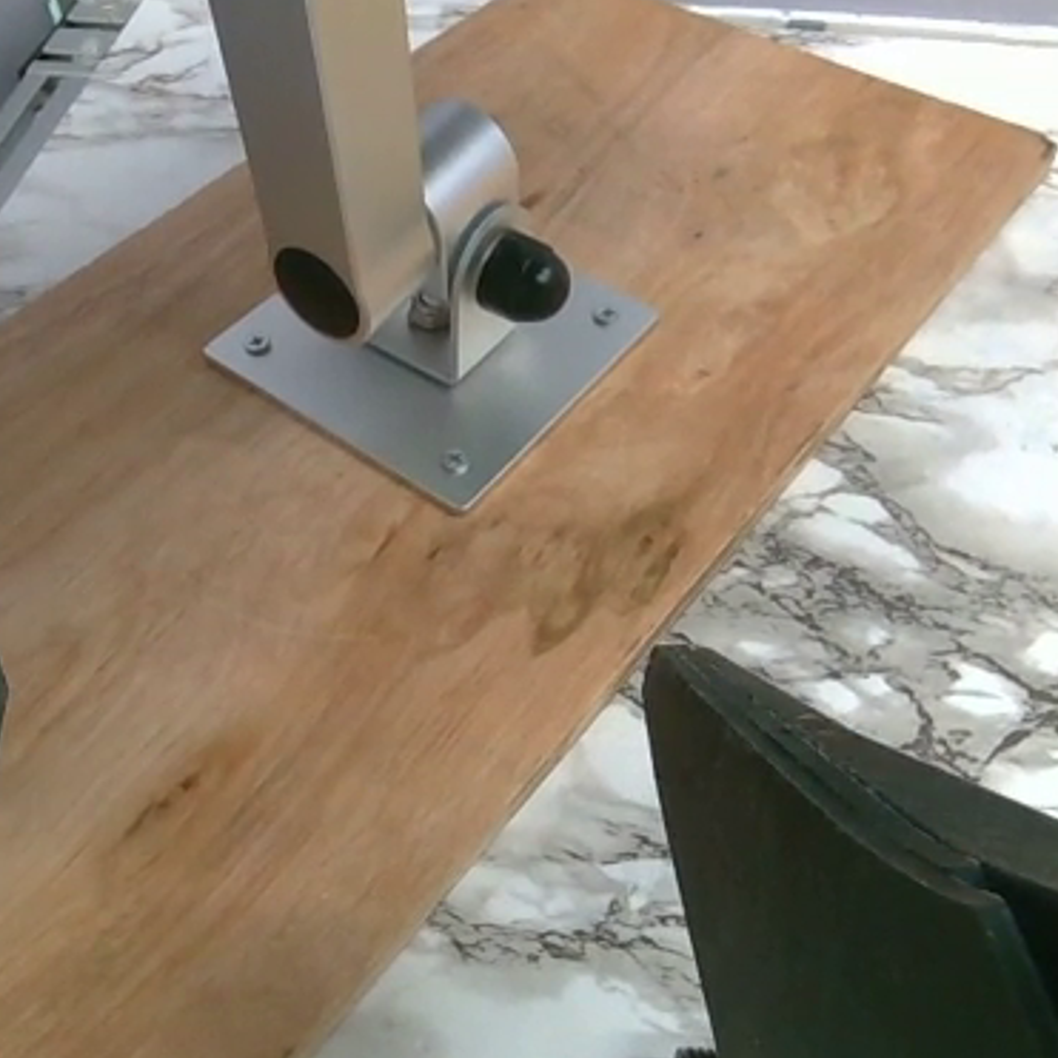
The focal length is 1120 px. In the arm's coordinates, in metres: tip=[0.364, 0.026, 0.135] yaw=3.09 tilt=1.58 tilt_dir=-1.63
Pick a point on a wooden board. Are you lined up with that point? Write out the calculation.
Wooden board: pixel (312, 583)
Where the gripper would land if lowered straight down: (361, 963)
Error right in the image ≈ -0.013 m
Error up in the image ≈ 0.095 m
Image right, in the arm's axes = (cos(yaw), sin(yaw)) = (cos(3.09), sin(3.09)) = (-0.999, 0.052)
Image up, in the arm's axes = (-sin(yaw), cos(yaw)) = (-0.052, -0.999)
Move = error right * image right + error up * image up = -0.013 * (-0.999, 0.052) + 0.095 * (-0.052, -0.999) = (0.008, -0.096) m
Target = tip + move = (0.364, 0.026) + (0.008, -0.096) = (0.372, -0.070) m
Length of the move = sqrt(0.008^2 + (-0.096)^2) = 0.096 m
Lined up (within 0.02 m)? 0.096 >= 0.02, so no
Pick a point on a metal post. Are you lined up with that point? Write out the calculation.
Metal post: pixel (312, 41)
Where the gripper would land if lowered straight down: (361, 963)
Error right in the image ≈ -0.005 m
Error up in the image ≈ 0.128 m
Image right, in the arm's axes = (cos(yaw), sin(yaw)) = (cos(3.09), sin(3.09)) = (-0.999, 0.052)
Image up, in the arm's axes = (-sin(yaw), cos(yaw)) = (-0.052, -0.999)
Move = error right * image right + error up * image up = -0.005 * (-0.999, 0.052) + 0.128 * (-0.052, -0.999) = (-0.002, -0.128) m
Target = tip + move = (0.364, 0.026) + (-0.002, -0.128) = (0.362, -0.102) m
Length of the move = sqrt((-0.002)^2 + (-0.128)^2) = 0.128 m
Lined up (within 0.02 m)? 0.128 >= 0.02, so no
